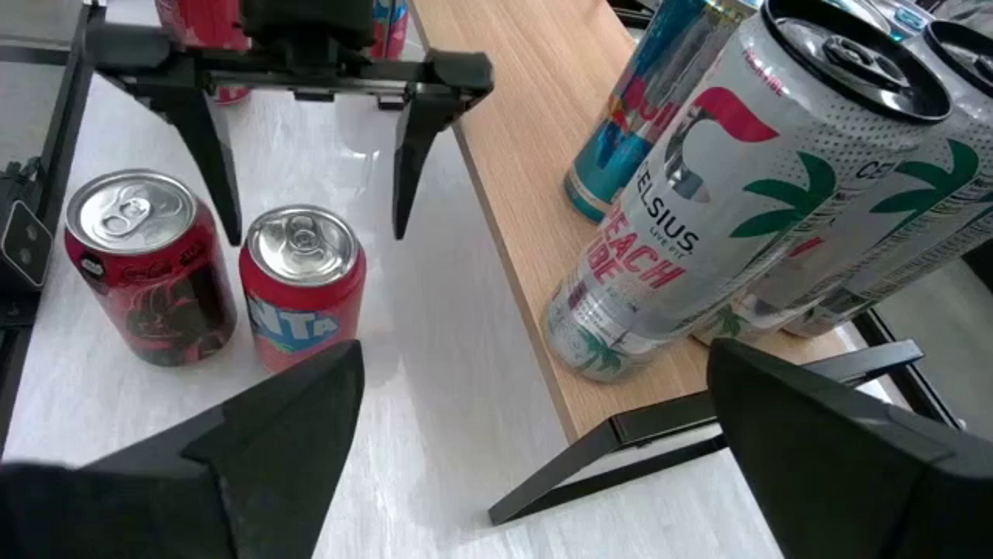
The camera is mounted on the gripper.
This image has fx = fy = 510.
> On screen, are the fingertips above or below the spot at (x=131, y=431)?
above
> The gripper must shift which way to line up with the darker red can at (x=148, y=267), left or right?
left
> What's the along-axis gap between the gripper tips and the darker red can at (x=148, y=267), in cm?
13.0 cm
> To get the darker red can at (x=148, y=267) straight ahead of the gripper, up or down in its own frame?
down
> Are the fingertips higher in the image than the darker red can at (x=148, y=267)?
no
